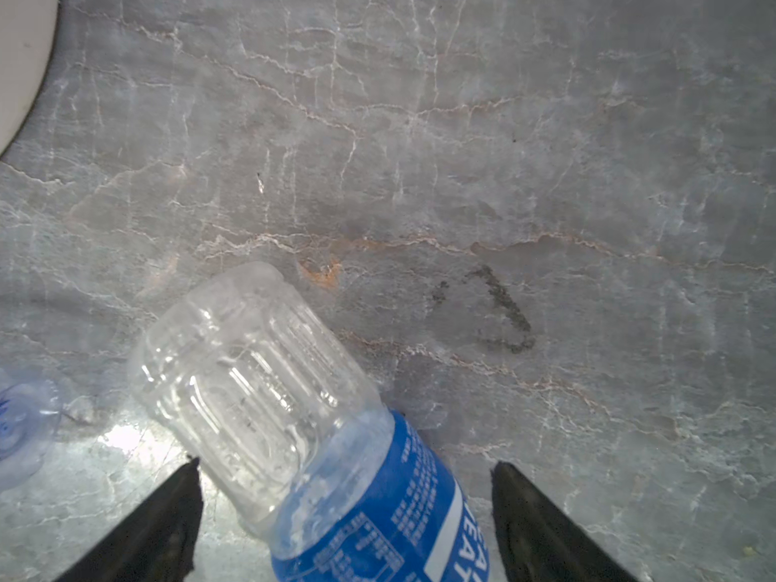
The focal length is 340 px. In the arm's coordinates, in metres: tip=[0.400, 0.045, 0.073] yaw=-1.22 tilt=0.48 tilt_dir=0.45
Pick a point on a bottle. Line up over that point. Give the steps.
Bottle: at (337, 485)
Where the gripper would land: (341, 479)
Error right in the picture ≈ -0.001 m
Error up in the picture ≈ -0.002 m
Picture right, in the arm's axes = (cos(yaw), sin(yaw)) = (cos(-1.22), sin(-1.22)) = (0.344, -0.939)
Picture up, in the arm's axes = (-sin(yaw), cos(yaw)) = (0.939, 0.344)
Move = error right * picture right + error up * picture up = -0.001 * (0.344, -0.939) + (-0.002) * (0.939, 0.344) = (-0.002, 0.000) m
Goal = tip + move = (0.400, 0.045) + (-0.002, 0.000) = (0.398, 0.045) m
Length of the move = sqrt((-0.002)^2 + 0.000^2) = 0.002 m
Lined up before the move (within 0.02 m)? 0.002 < 0.02, so yes
